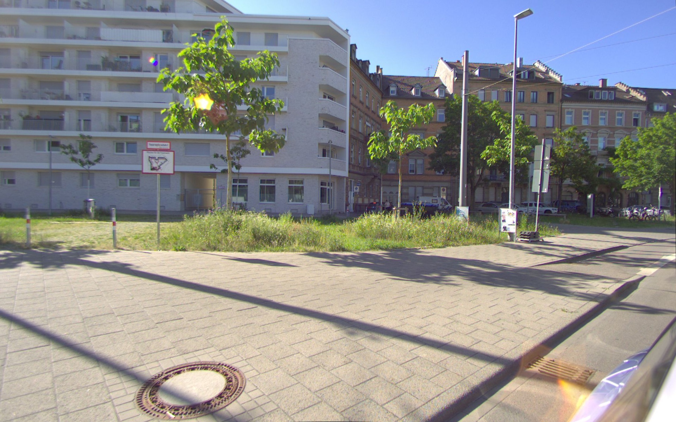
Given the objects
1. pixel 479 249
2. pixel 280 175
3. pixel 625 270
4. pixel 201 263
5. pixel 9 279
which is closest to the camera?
pixel 9 279

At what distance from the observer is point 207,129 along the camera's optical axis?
30.9 feet

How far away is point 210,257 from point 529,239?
12.2 m

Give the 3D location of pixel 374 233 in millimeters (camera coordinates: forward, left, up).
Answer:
(12420, -1440, -914)

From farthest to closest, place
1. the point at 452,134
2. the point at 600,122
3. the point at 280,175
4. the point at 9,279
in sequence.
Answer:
1. the point at 600,122
2. the point at 280,175
3. the point at 452,134
4. the point at 9,279

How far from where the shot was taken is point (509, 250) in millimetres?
10530

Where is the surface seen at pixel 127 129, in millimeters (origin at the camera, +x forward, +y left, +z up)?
(34722, 20500, 7450)

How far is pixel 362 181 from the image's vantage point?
4227 cm

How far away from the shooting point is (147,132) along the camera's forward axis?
108ft

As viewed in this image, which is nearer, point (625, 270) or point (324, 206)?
point (625, 270)

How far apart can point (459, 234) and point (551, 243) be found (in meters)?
3.53

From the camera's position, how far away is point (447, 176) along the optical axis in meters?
50.0

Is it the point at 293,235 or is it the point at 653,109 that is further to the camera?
the point at 653,109

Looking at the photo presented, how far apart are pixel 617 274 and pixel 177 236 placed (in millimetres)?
10629

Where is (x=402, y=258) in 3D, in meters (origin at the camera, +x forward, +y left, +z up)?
(8.36, -1.64, -1.18)

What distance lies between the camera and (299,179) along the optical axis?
34828 mm

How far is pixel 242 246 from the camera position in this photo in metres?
9.29

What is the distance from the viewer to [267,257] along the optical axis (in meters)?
7.75

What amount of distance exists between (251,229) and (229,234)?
2.68 feet

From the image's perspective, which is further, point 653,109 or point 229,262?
point 653,109

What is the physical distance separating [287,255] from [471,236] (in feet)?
24.8

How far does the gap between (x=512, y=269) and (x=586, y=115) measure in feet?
184

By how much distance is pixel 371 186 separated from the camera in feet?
153
